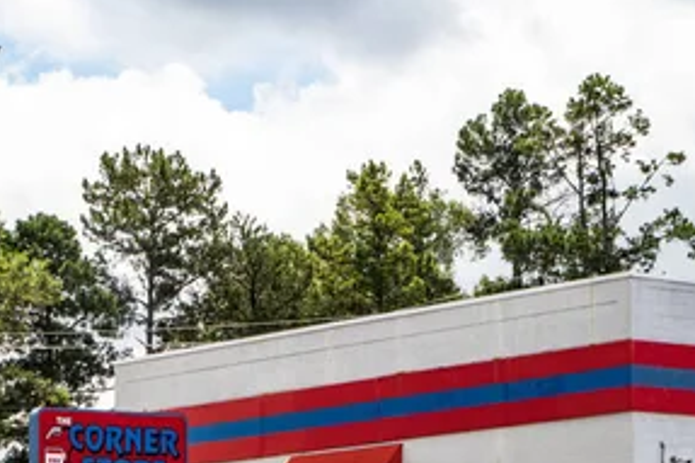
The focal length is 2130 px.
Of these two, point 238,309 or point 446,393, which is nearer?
point 446,393

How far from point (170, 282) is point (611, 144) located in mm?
19275

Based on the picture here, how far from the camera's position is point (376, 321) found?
131 feet

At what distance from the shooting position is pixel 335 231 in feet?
238

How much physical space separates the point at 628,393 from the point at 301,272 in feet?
134

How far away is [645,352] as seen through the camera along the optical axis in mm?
34923

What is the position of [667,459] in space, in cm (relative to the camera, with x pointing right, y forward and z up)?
(524, 3475, -374)

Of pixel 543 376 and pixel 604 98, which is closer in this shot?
pixel 543 376

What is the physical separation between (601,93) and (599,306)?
3303 centimetres

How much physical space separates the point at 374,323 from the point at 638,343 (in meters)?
6.46

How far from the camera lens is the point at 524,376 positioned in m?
36.6

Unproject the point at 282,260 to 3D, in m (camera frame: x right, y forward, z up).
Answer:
(-2.30, 75.51, -1.03)

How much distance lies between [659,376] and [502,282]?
33765 mm

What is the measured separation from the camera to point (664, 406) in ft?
115

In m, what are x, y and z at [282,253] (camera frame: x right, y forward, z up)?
(-2.31, 75.84, -0.77)

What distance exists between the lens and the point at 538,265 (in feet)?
219

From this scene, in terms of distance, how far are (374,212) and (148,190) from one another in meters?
12.4

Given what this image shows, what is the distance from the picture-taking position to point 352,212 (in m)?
72.3

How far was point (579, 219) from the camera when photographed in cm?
6790

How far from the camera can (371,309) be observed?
6862cm

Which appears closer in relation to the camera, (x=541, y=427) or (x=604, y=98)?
(x=541, y=427)
